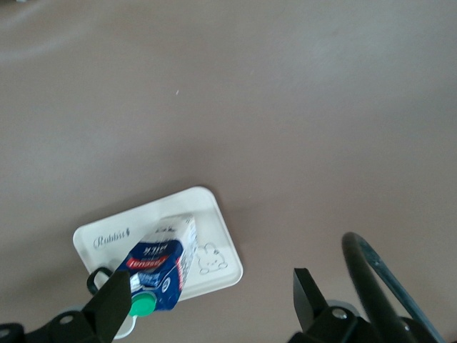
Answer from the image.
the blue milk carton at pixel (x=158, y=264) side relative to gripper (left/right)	left
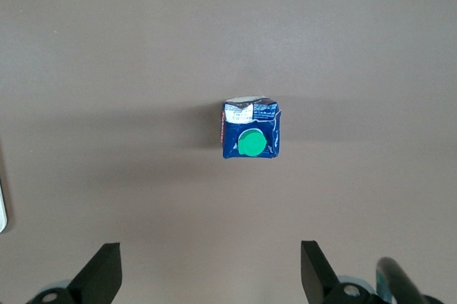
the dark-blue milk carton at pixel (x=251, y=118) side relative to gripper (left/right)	right
